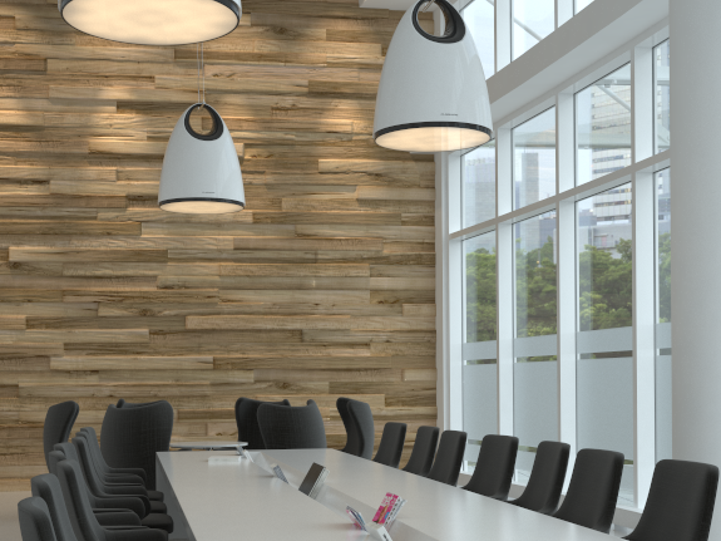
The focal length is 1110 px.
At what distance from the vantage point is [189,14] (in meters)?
5.50

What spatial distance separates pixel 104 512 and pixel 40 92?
30.1ft

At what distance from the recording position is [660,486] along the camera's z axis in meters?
4.67

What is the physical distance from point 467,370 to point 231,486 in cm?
836

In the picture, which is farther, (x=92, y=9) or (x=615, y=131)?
(x=615, y=131)

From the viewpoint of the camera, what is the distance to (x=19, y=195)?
544 inches

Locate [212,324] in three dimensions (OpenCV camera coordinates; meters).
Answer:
(-1.88, 0.68, 14.06)

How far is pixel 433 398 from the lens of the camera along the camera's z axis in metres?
14.5

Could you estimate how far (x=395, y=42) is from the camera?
8.24 metres

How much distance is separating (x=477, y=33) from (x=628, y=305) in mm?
5166

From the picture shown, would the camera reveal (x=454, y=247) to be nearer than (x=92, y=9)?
No

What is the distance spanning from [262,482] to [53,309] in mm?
8243

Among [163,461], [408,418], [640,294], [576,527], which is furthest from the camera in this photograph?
[408,418]

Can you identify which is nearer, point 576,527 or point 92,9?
point 576,527

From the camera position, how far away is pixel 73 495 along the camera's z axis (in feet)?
15.0

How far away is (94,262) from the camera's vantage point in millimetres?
13920

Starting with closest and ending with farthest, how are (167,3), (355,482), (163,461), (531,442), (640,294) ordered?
1. (167,3)
2. (355,482)
3. (163,461)
4. (640,294)
5. (531,442)

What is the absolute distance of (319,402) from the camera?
1421 cm

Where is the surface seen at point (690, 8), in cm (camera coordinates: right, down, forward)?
(218, -172, 762)

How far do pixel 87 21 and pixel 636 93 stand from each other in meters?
5.77

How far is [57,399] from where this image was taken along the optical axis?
13.7m

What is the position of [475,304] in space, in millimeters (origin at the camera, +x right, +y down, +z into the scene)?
(1436, 429, 13936)

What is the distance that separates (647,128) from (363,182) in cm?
526
